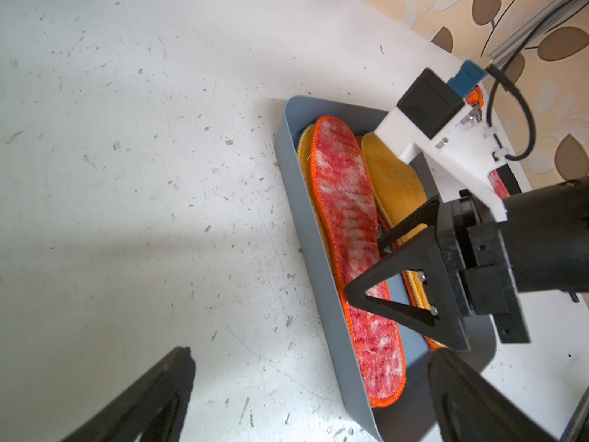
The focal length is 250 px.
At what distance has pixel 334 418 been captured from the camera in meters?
0.184

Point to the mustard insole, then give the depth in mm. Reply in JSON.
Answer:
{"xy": [391, 179], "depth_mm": 271}

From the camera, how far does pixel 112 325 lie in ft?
0.487

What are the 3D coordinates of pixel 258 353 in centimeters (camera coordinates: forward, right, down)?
(17.6, -2.5, 8.7)

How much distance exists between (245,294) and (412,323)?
117mm

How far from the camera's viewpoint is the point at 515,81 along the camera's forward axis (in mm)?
637

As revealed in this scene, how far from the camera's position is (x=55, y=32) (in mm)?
186

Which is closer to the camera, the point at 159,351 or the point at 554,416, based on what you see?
the point at 159,351

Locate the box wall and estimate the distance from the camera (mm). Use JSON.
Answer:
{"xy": [305, 236], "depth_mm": 208}

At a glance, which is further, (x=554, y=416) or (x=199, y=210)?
(x=554, y=416)

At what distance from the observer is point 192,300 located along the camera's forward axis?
17.0 cm

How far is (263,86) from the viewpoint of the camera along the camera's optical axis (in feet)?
0.857

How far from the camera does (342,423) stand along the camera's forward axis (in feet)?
0.609

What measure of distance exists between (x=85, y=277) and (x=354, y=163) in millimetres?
219

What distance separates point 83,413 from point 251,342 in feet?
0.292

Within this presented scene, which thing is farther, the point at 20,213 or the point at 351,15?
the point at 351,15

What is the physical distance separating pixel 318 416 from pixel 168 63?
0.292 metres

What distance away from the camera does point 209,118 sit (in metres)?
0.219

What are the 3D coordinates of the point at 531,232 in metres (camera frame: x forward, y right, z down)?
(0.126, 0.131, 0.006)
